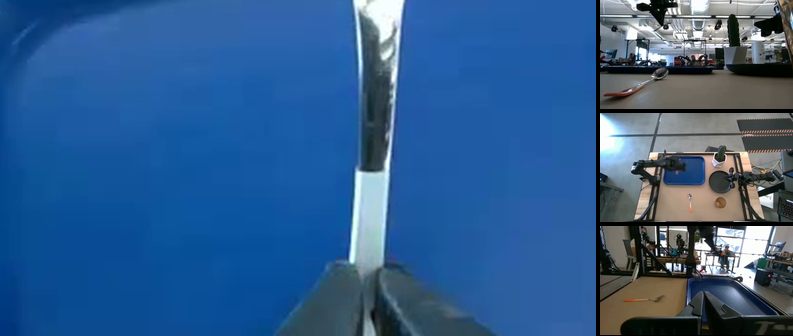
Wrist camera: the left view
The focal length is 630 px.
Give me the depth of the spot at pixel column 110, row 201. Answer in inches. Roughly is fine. Depth: 14 inches.
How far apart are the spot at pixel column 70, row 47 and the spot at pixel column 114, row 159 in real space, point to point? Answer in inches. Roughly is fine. It's about 3 inches.
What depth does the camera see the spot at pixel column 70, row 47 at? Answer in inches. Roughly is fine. The depth is 15 inches.
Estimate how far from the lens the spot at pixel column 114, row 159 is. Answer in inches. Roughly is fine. 14 inches or so.
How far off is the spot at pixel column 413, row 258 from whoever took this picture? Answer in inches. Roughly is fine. It's about 13 inches away.
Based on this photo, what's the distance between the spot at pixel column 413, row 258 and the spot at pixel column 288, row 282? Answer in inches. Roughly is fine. Around 3 inches.
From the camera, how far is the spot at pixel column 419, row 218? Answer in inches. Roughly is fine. Roughly 13 inches from the viewpoint.
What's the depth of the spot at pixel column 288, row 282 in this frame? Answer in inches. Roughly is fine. Approximately 14 inches.
